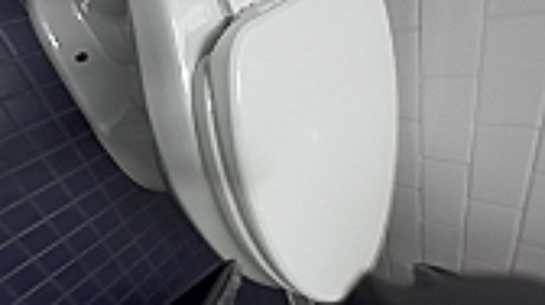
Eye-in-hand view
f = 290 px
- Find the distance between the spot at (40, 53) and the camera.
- 19.2 inches
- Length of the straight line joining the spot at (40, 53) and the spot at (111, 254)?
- 15.9 inches
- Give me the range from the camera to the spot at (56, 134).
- 20.3 inches
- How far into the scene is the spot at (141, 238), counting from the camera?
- 26.0 inches
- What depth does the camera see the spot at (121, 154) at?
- 22.2 inches
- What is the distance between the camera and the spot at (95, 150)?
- 22.3 inches
